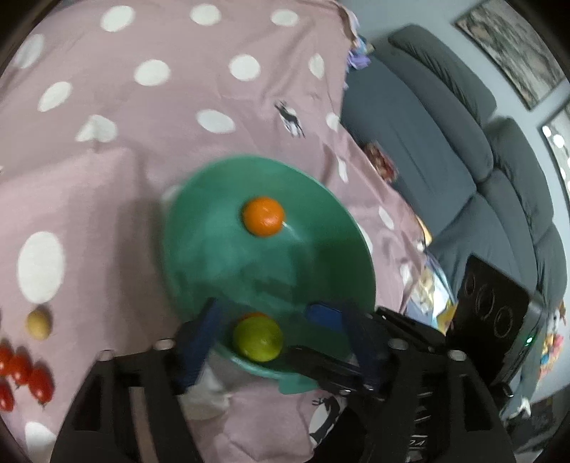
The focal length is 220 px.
### Tell which is farther away: the grey sofa @ (445, 142) or the green bowl @ (302, 256).
grey sofa

### What depth does the camera see point (131, 301) at? Give it in millimeters.
144

### Say which is nearer to the lens: point (397, 358) or the lime @ (258, 338).
point (397, 358)

### Is it the case that point (424, 84) is closer to the camera than point (277, 320)? Yes or no?
No.

### 900mm — is point (355, 207) closer than that to the camera? Yes or no?
Yes.

### distance camera point (260, 127)
Give it in millimeters.
377

### What depth would a depth sensor at the camera report for point (385, 271)? Give it in millimeters.
401

